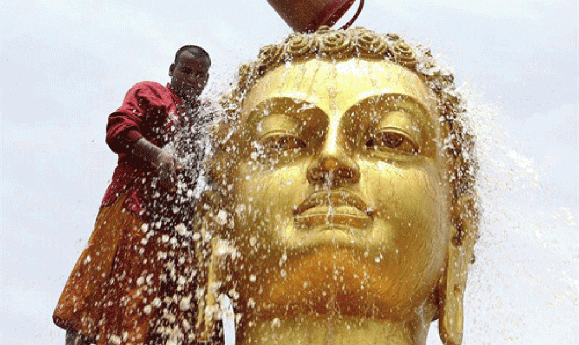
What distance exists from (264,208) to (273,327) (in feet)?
2.17

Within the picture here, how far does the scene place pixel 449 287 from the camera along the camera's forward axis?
216 inches

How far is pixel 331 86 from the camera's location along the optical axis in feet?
17.8

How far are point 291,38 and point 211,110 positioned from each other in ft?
2.25

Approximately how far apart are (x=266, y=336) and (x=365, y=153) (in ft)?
3.79

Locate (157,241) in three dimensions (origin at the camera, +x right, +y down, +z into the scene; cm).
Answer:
(-77, 40, 551)

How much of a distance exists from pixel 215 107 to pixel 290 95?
2.69 feet

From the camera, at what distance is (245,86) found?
19.4 ft

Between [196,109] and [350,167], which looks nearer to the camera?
[350,167]

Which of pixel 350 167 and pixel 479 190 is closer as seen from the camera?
pixel 350 167

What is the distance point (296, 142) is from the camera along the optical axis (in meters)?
5.32

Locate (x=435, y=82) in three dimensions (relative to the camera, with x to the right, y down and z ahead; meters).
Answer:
(0.90, -0.56, 5.82)

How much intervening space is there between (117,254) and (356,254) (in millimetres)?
1490

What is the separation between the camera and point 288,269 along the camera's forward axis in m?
5.03

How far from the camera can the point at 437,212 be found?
17.4 ft

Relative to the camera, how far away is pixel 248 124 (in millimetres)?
5523

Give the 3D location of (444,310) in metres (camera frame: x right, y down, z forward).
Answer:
(0.90, 0.80, 5.45)

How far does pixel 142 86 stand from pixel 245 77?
652 millimetres

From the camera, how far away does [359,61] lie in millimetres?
5656

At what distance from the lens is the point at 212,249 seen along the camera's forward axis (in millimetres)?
5629
